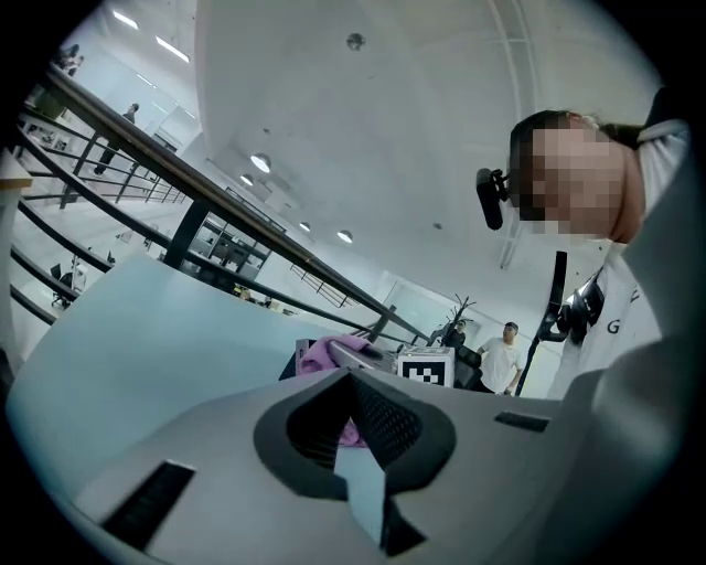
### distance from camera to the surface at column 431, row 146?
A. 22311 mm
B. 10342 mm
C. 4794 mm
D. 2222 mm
D.

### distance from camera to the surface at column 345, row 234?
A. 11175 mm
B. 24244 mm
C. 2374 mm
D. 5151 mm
D.

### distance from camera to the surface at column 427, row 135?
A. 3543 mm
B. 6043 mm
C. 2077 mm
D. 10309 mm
C.

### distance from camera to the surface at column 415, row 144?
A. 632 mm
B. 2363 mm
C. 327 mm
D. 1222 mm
B.

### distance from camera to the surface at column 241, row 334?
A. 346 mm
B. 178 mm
A.

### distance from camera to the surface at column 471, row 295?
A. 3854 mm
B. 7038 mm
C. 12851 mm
A.

